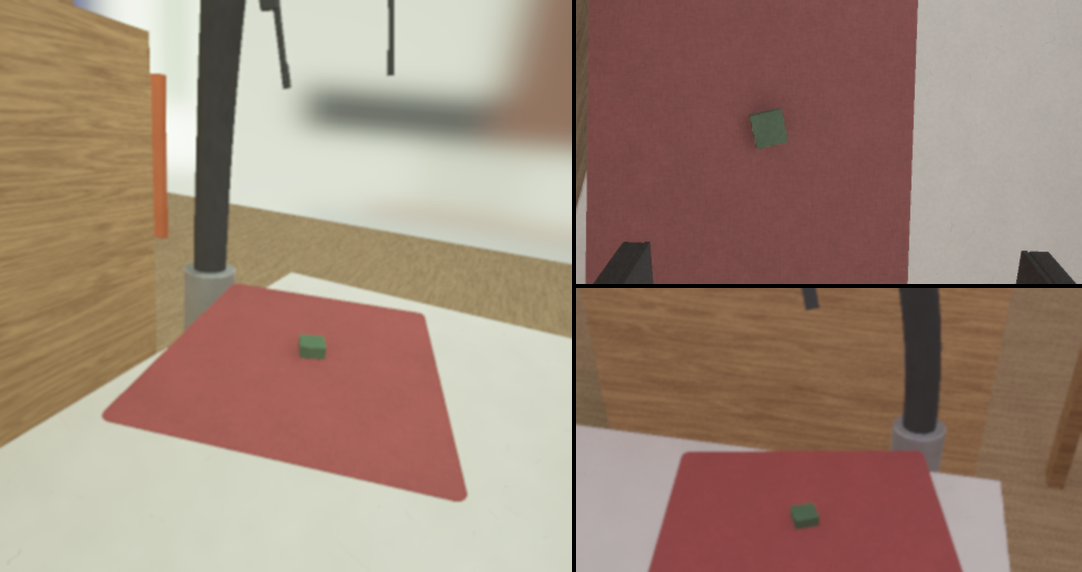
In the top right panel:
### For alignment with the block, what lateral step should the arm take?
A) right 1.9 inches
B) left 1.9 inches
B

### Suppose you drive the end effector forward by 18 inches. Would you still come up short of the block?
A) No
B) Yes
A

